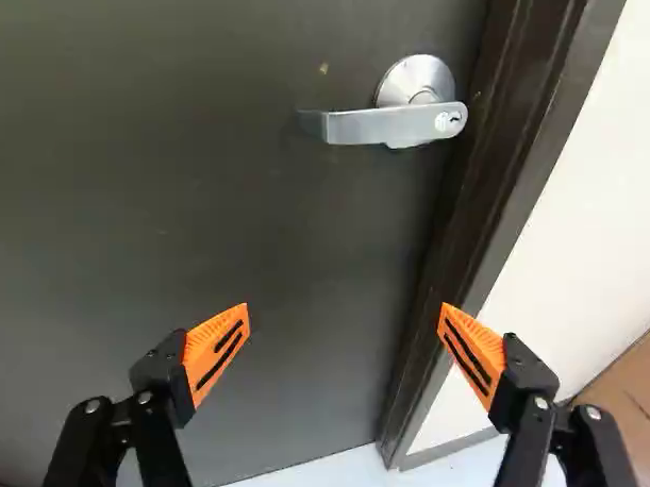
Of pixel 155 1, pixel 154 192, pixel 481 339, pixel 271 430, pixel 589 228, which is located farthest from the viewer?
pixel 271 430

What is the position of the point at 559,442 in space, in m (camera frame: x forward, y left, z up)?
(0.094, -0.098, -0.083)

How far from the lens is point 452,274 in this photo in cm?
33.7

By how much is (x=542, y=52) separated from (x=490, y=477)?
112.6 cm

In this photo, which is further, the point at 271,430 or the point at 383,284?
the point at 271,430

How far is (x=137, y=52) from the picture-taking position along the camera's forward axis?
206mm

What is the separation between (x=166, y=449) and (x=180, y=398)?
0.030 meters

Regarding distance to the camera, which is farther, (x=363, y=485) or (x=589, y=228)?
(x=363, y=485)

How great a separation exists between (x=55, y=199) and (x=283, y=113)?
228 millimetres

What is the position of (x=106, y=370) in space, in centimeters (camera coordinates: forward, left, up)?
(37.6, 32.1, -18.7)

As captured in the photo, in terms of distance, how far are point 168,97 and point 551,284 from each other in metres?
0.567

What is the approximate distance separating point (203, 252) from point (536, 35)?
14.75 inches

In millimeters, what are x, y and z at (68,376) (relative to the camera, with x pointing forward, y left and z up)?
(367, 370, -193)

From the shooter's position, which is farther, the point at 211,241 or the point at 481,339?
the point at 211,241

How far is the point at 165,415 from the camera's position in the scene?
0.324 ft

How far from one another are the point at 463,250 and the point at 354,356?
1.017 feet

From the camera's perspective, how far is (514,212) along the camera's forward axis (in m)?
0.255

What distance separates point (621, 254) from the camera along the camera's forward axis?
39.1cm

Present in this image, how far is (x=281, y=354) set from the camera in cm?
44.3

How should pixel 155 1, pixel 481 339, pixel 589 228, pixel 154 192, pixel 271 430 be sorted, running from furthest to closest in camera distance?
1. pixel 271 430
2. pixel 589 228
3. pixel 154 192
4. pixel 155 1
5. pixel 481 339

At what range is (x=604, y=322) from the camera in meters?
0.525

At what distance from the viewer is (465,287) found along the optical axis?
32.0 cm

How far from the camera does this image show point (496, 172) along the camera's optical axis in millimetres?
250
